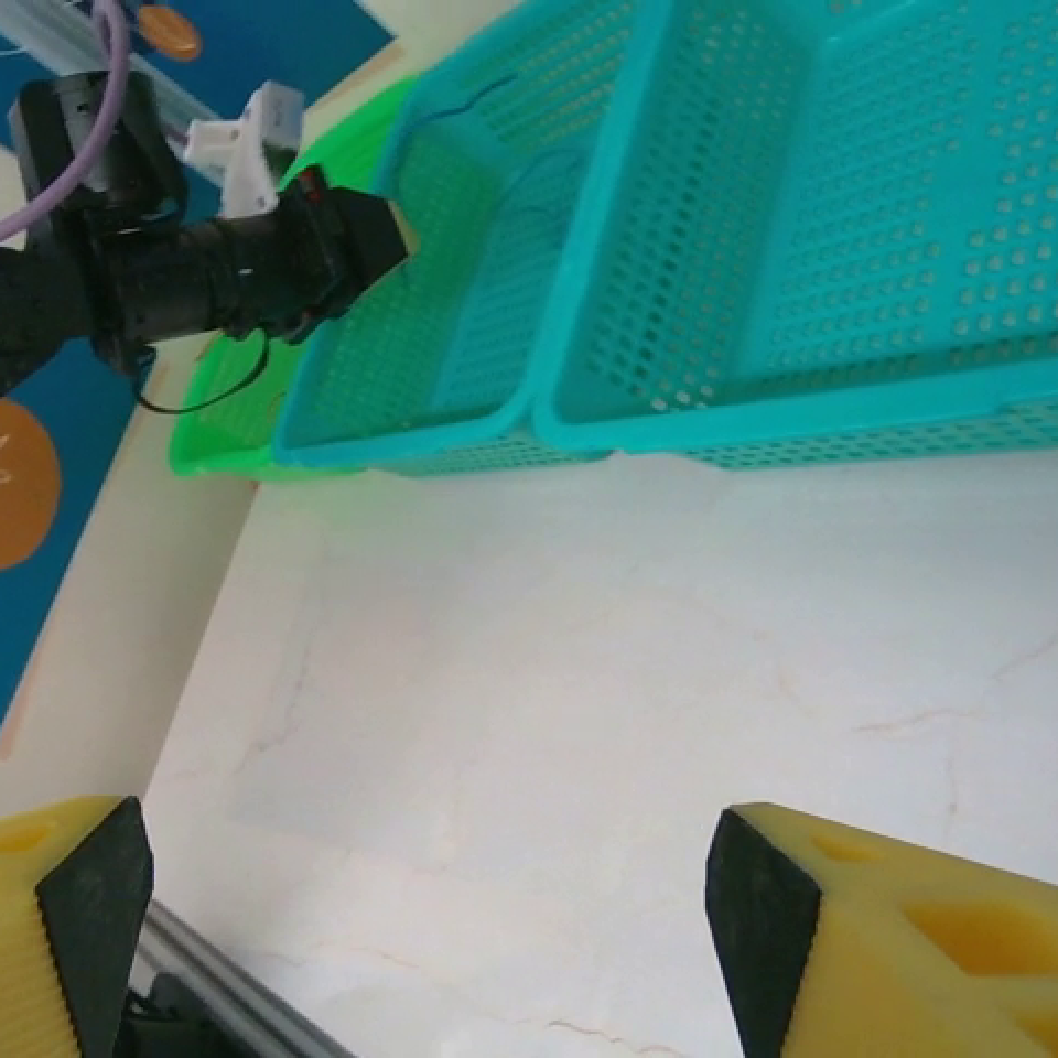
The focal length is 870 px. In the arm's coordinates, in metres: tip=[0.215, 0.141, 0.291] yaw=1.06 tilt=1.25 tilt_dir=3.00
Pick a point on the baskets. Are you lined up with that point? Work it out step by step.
Baskets: at (953, 243)
Where the gripper would land if it went straight down: right of the picture
Offset right in the picture: about 0.057 m (as if seen from straight overhead; perspective puts the point's pixel left of the landing spot)
Offset up in the picture: about 0.308 m
Picture right, in the arm's axes = (cos(yaw), sin(yaw)) = (cos(1.06), sin(1.06)) = (0.489, 0.872)
Picture up, in the arm's axes = (-sin(yaw), cos(yaw)) = (-0.872, 0.489)
Move = offset right * picture right + offset up * picture up = 0.057 * (0.489, 0.872) + 0.308 * (-0.872, 0.489) = (-0.241, 0.200) m
Goal = tip + move = (0.215, 0.141) + (-0.241, 0.200) = (-0.026, 0.341) m
Length of the move = sqrt((-0.241)^2 + 0.200^2) = 0.313 m
Lined up (within 0.02 m)? 0.313 >= 0.02, so no
